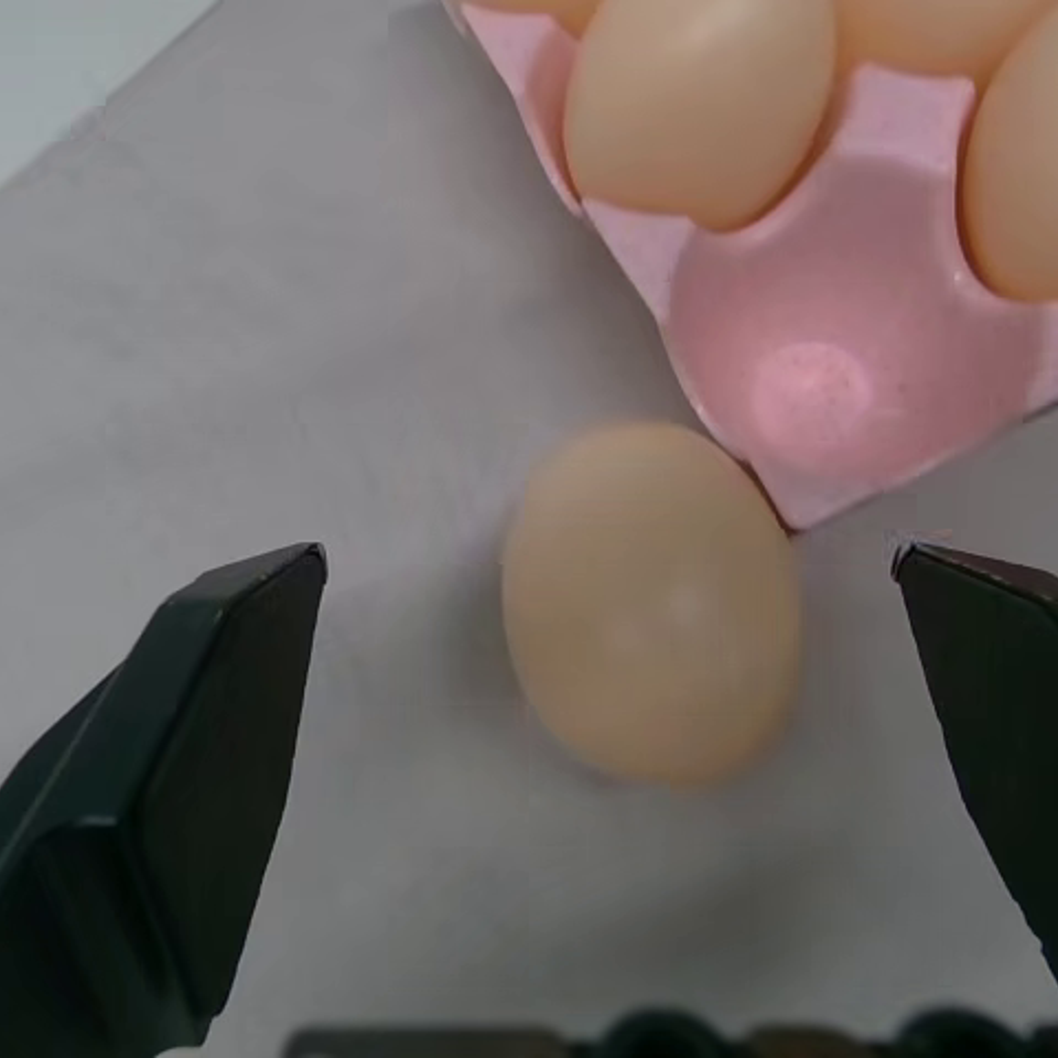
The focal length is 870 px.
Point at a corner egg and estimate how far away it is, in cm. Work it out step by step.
Pixel: (697, 98)
Edges: (567, 114), (823, 114)
Span in the image = 823 − 567 = 256 px
True span ≈ 3.6 cm
Depth = focal length × true span ÷ span in the image = 870 × 3.6 ÷ 256 = 12.2 cm
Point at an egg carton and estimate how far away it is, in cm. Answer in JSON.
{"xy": [840, 347], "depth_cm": 12.7}
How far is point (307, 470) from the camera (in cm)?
14.0
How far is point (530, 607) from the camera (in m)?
0.101
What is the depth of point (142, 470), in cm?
14.3
